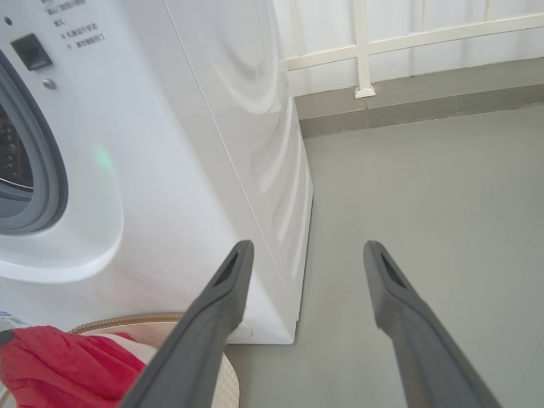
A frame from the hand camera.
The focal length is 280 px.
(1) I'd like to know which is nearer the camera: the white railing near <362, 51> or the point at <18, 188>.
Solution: I'd say the point at <18, 188>.
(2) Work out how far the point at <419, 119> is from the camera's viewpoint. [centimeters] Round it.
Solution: Roughly 87 centimeters from the viewpoint.
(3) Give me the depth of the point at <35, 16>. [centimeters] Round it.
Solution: Roughly 18 centimeters from the viewpoint.
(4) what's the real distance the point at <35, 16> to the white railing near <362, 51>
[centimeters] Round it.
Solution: roughly 91 centimeters
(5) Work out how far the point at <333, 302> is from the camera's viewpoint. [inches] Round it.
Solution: It's 19 inches away.
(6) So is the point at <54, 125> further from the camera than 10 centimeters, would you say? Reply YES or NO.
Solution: YES
